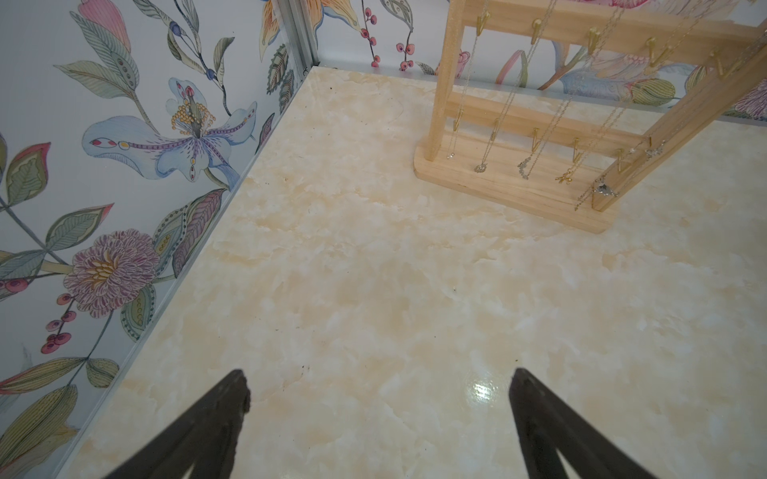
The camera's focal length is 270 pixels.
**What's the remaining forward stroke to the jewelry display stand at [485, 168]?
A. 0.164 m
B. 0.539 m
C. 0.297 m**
C

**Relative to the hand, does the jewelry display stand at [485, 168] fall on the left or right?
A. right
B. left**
A

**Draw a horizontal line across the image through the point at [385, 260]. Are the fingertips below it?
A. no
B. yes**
B

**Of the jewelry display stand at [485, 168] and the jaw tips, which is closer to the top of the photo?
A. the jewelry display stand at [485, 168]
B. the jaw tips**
A

